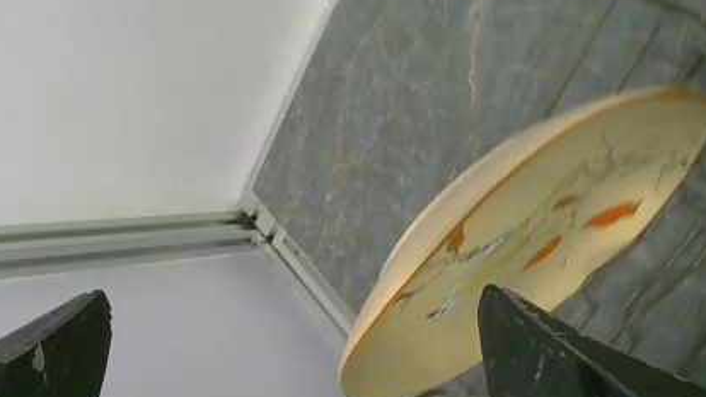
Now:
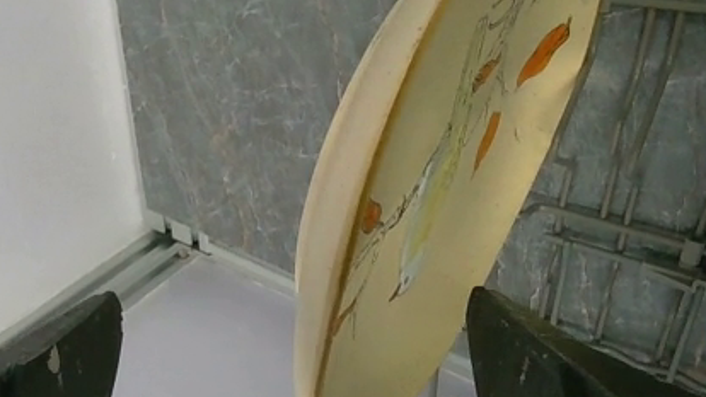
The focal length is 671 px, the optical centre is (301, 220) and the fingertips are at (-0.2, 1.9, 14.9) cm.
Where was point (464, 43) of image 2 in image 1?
[564, 171]
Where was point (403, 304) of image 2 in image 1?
[433, 324]
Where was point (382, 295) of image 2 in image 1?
[427, 307]
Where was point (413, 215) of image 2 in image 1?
[473, 266]
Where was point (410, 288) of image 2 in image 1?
[442, 319]
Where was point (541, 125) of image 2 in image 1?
[584, 266]
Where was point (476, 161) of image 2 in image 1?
[529, 262]
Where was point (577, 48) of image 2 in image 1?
[635, 225]
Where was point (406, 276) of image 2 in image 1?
[445, 308]
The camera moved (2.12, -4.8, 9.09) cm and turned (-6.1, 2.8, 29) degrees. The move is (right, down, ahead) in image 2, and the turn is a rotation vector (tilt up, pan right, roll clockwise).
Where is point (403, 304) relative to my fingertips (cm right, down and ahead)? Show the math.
Match in image 1: (433, 324)
Lens distortion: small
With the camera's turn undone = (433, 324) rotated by (6.1, -2.8, -29) degrees = (416, 187)
Parallax in y = 187 − 304 = -117 px
Pixels from centre = 187 − 220 = -33 px
Depth = (focal length × move down − pixels from centre × move ahead) ÷ parallax = (671 × (-4.8) − (-33) × 9.09) ÷ (-117) = (-3220.8 − (-299.97)) ÷ (-117) = -2920.83 ÷ (-117) = 25.0 cm
Right of the camera = (x − centre x) × depth ÷ focal length = (403 − 301) × 25.0 ÷ 671 = 3.8 cm
Down from the camera = (y − centre y) × depth ÷ focal length = (304 − 220) × 25.0 ÷ 671 = 3.1 cm
Offset = (right, down, depth) − fingertips = (3.8, 3.1, 25.0) − (-0.2, 1.9, 14.9) = (4.0, 1.2, 10.1) cm
Between the fingers? no
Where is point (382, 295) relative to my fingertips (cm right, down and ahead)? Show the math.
Match in image 1: (427, 307)
Lens distortion: small
With the camera's turn undone = (427, 307) rotated by (6.1, -2.8, -29) degrees = (403, 175)
Parallax in y = 175 − 295 = -120 px
Pixels from centre = 175 − 220 = -45 px
Depth = (focal length × move down − pixels from centre × move ahead) ÷ parallax = (671 × (-4.8) − (-45) × 9.09) ÷ (-120) = (-3220.8 − (-409.05)) ÷ (-120) = -2811.75 ÷ (-120) = 23.4 cm
Right of the camera = (x − centre x) × depth ÷ focal length = (382 − 301) × 23.4 ÷ 671 = 2.8 cm
Down from the camera = (y − centre y) × depth ÷ focal length = (295 − 220) × 23.4 ÷ 671 = 2.6 cm
Offset = (right, down, depth) − fingertips = (2.8, 2.6, 23.4) − (-0.2, 1.9, 14.9) = (3.0, 0.7, 8.5) cm
Between the fingers? no
